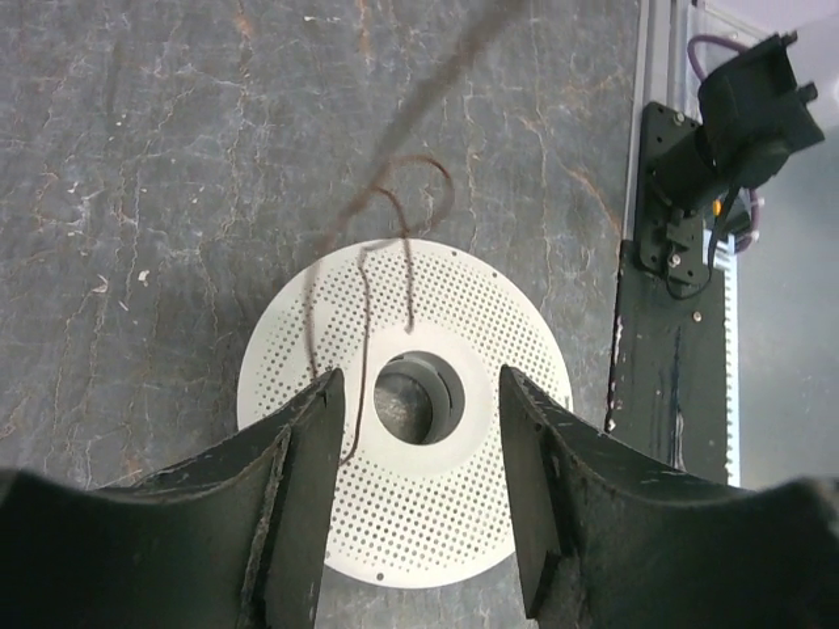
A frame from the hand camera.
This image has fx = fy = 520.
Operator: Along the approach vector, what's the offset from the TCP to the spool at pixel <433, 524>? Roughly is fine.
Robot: 1 centimeter
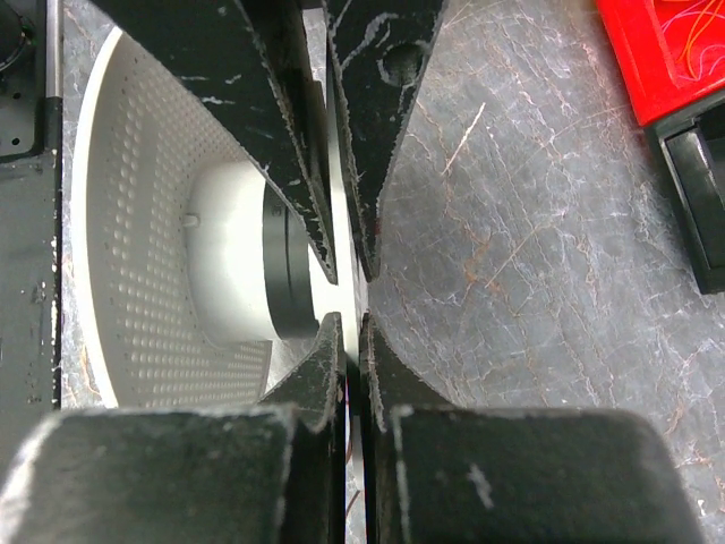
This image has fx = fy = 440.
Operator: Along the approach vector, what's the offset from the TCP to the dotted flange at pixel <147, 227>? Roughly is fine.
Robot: 2 centimeters
